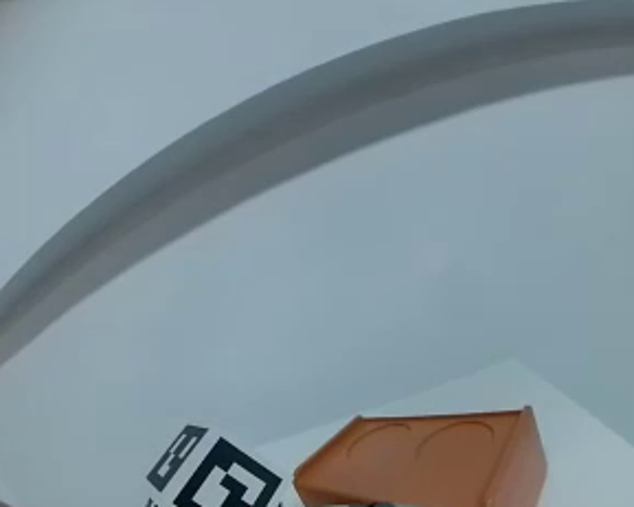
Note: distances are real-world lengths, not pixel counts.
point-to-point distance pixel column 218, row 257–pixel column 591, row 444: 919 mm
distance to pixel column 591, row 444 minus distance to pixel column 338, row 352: -604 mm
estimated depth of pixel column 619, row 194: 690 mm
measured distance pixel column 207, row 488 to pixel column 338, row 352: 698 mm
